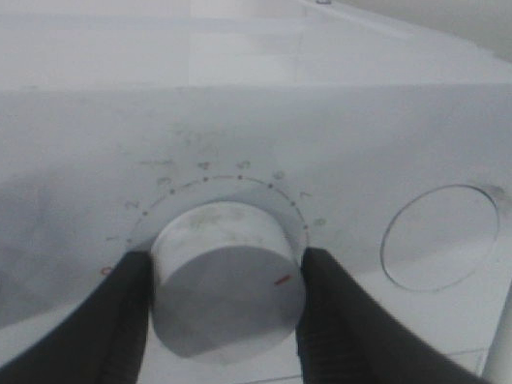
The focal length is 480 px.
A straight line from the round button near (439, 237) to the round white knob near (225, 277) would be 2.6 in long.
